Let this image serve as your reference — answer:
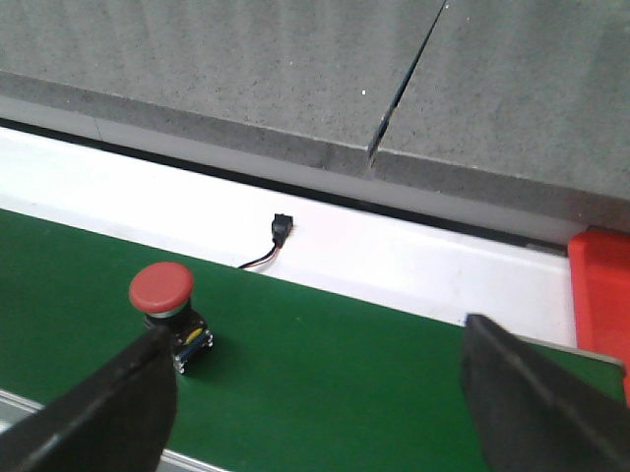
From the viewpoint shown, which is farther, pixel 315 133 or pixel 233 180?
pixel 233 180

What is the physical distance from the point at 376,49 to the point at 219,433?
516 mm

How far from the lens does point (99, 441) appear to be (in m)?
0.08

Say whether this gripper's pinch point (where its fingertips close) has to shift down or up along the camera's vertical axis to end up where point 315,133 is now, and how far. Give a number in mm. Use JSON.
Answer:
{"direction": "up", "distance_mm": 126}

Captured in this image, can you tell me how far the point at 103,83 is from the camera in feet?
1.87

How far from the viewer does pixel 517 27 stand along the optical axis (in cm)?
70.2

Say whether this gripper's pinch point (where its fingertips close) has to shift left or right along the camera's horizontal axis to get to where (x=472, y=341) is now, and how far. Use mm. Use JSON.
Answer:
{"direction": "right", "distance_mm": 32}

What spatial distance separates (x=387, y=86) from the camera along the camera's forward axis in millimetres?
572

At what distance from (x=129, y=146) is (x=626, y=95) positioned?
600 mm

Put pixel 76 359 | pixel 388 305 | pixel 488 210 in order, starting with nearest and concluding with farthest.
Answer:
pixel 76 359 < pixel 388 305 < pixel 488 210

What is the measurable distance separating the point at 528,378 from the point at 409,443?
0.24 meters

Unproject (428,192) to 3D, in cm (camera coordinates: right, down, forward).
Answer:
(12.3, -3.4, 51.1)

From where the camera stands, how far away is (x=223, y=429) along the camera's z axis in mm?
307

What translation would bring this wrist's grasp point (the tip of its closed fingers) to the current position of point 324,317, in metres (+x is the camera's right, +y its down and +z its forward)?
(0.006, 0.038, 0.248)

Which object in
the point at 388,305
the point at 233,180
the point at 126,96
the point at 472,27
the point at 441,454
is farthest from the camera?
the point at 472,27

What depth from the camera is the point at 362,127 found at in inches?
19.95

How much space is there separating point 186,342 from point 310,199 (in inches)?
11.22

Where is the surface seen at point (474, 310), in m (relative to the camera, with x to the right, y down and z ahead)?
(0.152, 0.080, 0.453)

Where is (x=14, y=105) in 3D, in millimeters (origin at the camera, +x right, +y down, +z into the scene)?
(-396, -158, 650)

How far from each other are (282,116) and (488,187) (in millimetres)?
224

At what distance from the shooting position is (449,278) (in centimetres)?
48.0

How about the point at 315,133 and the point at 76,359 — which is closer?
the point at 76,359

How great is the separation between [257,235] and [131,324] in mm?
191

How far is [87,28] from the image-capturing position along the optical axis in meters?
0.68

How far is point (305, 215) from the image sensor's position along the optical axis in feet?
1.79

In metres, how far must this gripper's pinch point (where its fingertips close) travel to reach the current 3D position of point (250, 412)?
0.22

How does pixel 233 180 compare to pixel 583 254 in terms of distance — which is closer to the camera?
pixel 583 254
